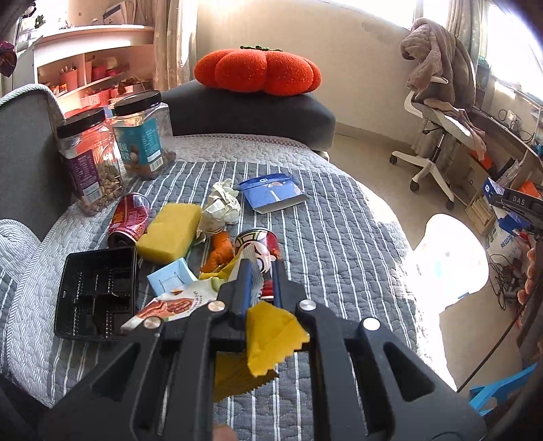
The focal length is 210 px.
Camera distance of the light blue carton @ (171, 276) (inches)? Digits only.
7.3

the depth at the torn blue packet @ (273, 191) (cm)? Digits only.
33.1

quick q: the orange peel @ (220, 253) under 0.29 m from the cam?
Yes

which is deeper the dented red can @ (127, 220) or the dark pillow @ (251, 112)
dark pillow

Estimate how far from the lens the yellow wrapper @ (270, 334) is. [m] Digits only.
0.064

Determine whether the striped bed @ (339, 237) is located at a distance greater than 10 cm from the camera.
Yes

